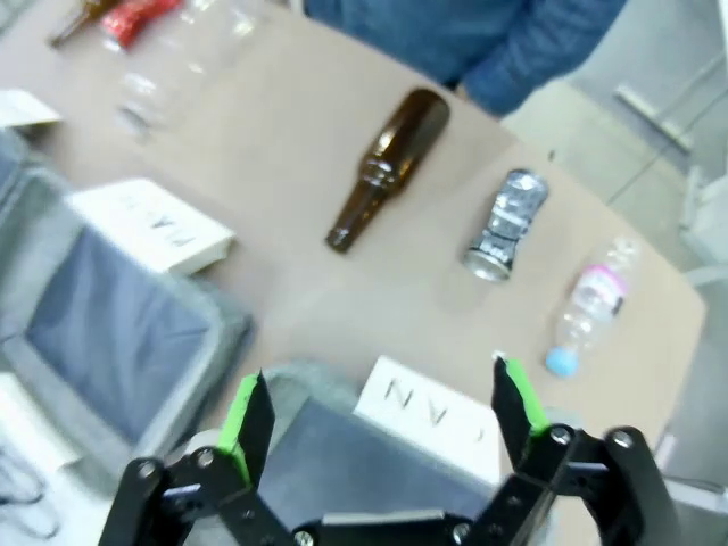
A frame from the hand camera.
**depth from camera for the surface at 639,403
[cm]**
Close to 40.4 cm.

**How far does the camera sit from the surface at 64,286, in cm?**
It's about 38.0 cm away.

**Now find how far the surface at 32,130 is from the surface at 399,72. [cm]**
Around 49.3 cm.

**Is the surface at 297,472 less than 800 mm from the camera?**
yes

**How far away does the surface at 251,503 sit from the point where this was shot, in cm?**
Close to 7.9 cm.

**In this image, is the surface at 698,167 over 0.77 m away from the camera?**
yes

